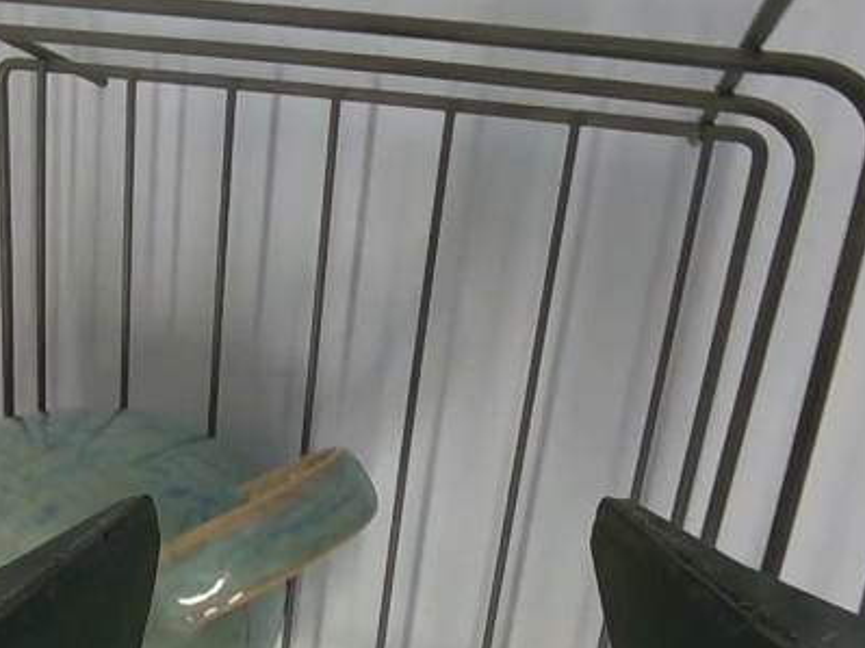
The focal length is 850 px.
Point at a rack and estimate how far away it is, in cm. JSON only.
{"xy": [252, 53], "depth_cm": 23.3}
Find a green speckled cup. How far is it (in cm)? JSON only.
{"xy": [7, 486], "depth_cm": 18.0}
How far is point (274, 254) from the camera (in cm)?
25.0
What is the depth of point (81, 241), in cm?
27.2
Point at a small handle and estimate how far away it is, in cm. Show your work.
Location: (306, 508)
Opposite edges: (176, 590), (363, 468)
Span in pixels = √((363 − 176)² + (590 − 468)²) = 223 px
Actual span ≈ 5.0 cm
Distance = focal length × actual span ÷ span in pixels = 850 × 5.0 ÷ 223 = 19.1 cm
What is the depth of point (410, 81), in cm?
22.5
